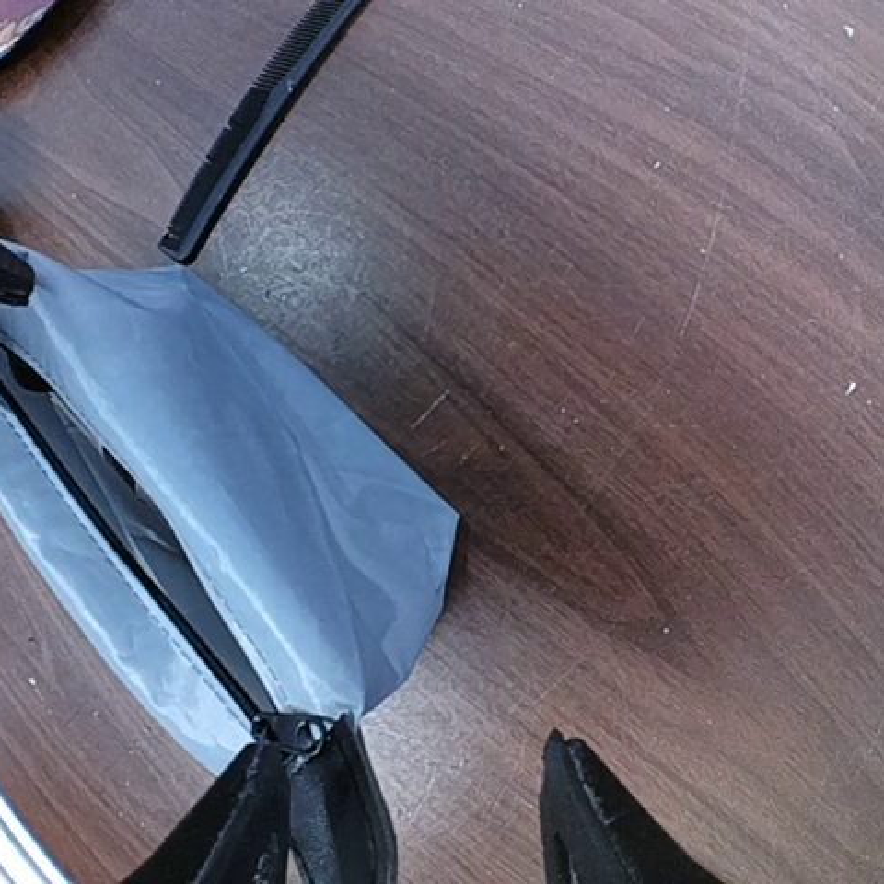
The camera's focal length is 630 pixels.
Question: Were the black comb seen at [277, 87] moved across to the gripper's other side, would it appear right of the gripper in the image?
Answer: Yes.

Question: Would tapping the grey pouch from the right move it closer to the middle of the image?
Answer: No.

Question: A laser rangefinder at the camera fires one pulse that strikes both the black comb and the grey pouch. Does the reflection off the black comb come back earlier?
Answer: No.

Question: To crop the black comb out of the photo while keeping the grey pouch, which edge should you trim from: top or bottom?
Answer: Top.

Question: If this image were a map with north pointing up, which of the grey pouch or the black comb would lie further north?
Answer: The black comb.

Question: Which side edge of the image, left or right, would the grey pouch reach if pushed sideways along the longest route out?
Answer: Right.

